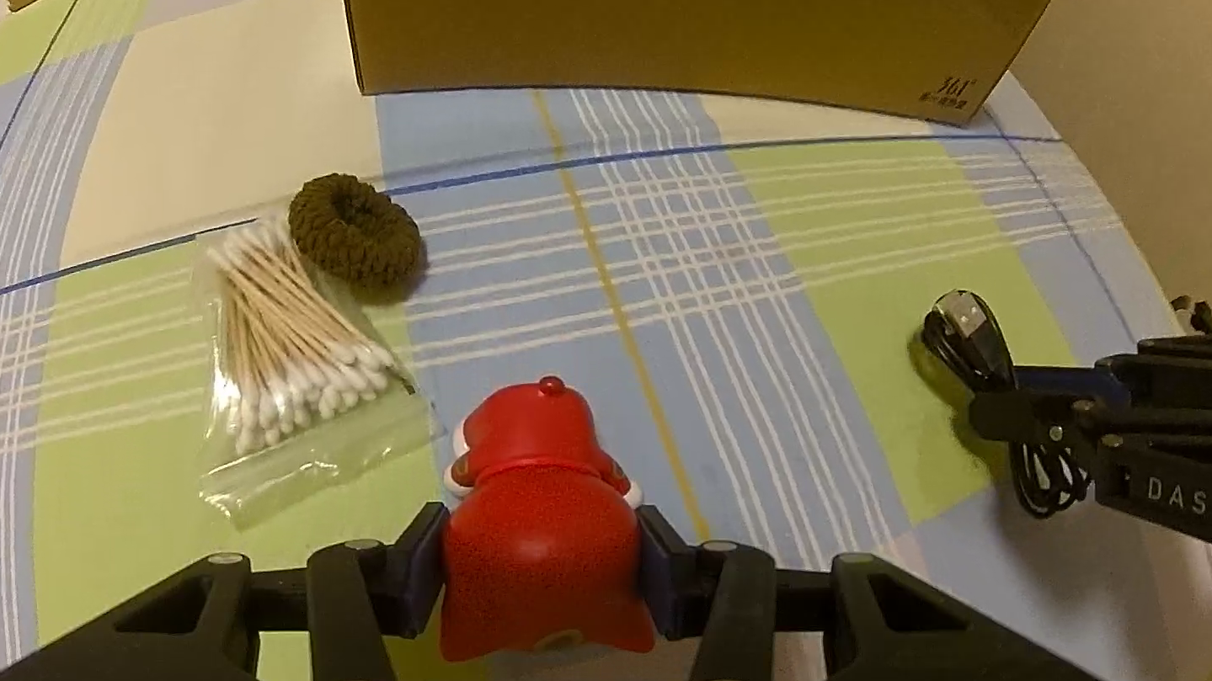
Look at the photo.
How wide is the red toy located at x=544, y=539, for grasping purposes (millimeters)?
Maybe 39 mm.
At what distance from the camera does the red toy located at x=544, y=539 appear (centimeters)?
Maybe 11.9 cm.
